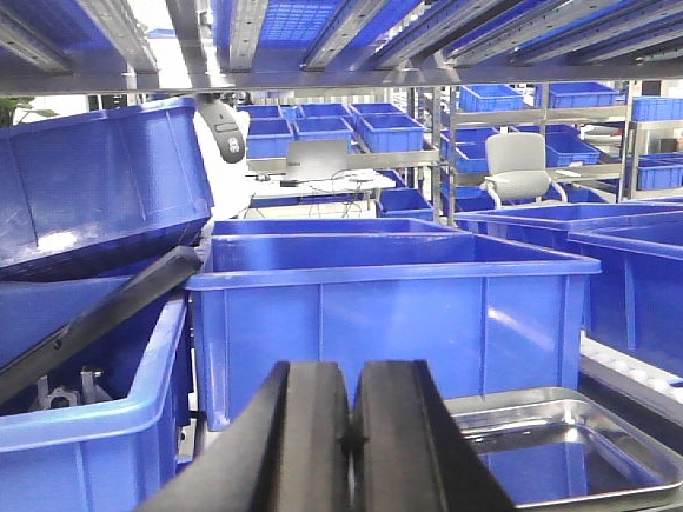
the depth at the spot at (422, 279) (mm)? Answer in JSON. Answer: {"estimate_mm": 650}
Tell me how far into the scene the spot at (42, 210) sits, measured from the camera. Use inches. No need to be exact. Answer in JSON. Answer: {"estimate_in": 29}
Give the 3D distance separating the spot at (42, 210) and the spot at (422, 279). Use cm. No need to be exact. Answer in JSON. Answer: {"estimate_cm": 48}
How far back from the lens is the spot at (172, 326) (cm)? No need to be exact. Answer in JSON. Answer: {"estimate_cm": 54}
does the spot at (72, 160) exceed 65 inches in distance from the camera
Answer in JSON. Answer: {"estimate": false}
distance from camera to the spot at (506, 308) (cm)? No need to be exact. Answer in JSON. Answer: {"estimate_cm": 68}
